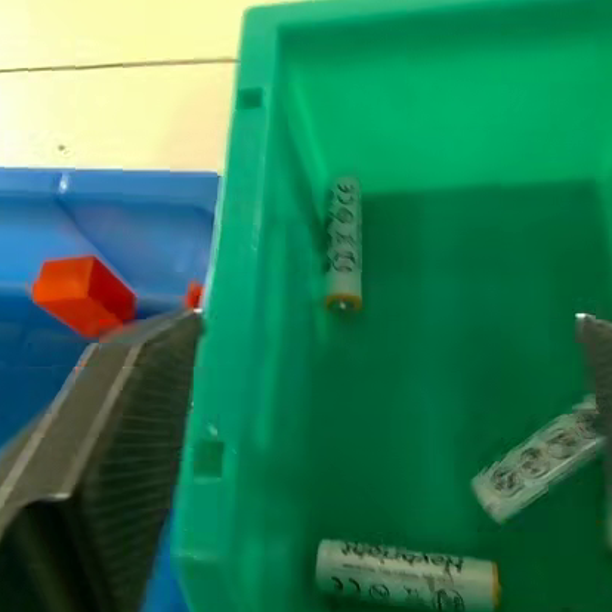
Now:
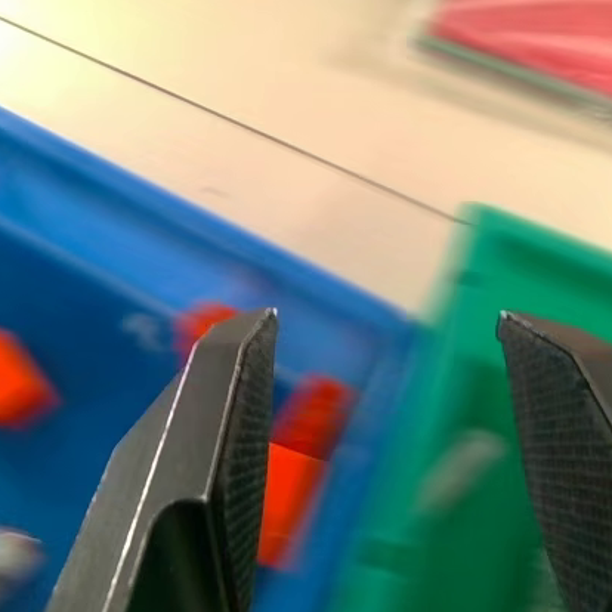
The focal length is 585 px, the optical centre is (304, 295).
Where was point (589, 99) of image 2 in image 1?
out of view
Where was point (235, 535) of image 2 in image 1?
on the gripper
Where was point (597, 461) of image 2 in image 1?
on the gripper
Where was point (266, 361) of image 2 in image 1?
on the gripper
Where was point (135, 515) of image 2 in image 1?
on the gripper
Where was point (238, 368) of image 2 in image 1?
on the gripper
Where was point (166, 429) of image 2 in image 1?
on the gripper
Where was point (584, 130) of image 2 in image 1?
out of view
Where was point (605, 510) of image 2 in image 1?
on the gripper
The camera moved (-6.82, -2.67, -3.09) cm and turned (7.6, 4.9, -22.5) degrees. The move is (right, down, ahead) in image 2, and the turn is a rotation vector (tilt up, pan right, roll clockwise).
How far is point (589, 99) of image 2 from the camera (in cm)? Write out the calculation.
Match in image 1: out of view, so can't triangulate
Estimated depth ≈ 35.3 cm
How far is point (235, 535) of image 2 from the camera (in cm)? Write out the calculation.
Match in image 1: it moves with the camera, so can't triangulate
Estimated depth ≈ 6.5 cm
